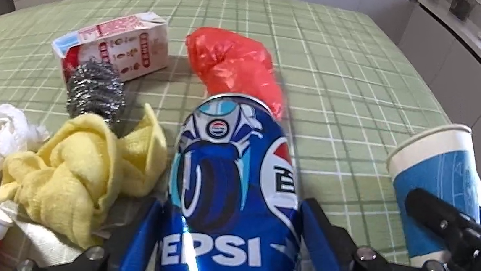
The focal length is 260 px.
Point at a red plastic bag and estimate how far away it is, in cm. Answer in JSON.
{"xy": [231, 63], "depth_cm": 19.1}
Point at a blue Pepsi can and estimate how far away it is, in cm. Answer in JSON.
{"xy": [227, 259], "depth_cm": 8.5}
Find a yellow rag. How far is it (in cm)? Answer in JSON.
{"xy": [68, 184], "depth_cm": 11.7}
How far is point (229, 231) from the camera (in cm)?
9.2
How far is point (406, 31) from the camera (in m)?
1.36
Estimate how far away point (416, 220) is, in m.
0.11
